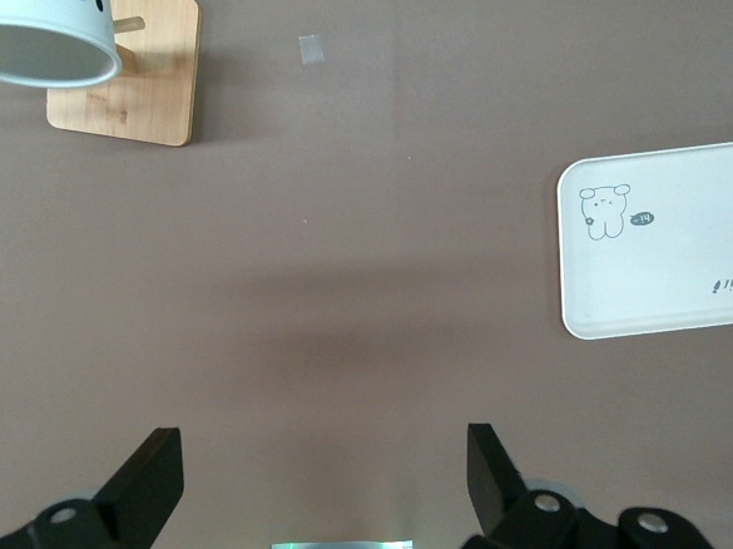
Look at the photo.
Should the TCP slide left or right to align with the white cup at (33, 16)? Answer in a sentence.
With respect to the fingers, the white cup at (33, 16) is located on the left.
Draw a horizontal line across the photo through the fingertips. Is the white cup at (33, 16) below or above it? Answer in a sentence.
The white cup at (33, 16) appears above the fingertips in the photo.
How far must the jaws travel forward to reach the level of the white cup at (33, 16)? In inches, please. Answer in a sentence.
In the gripper's forward direction, the gap from the tips to the white cup at (33, 16) measures 4.4 inches.
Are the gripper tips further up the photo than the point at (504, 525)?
Yes.
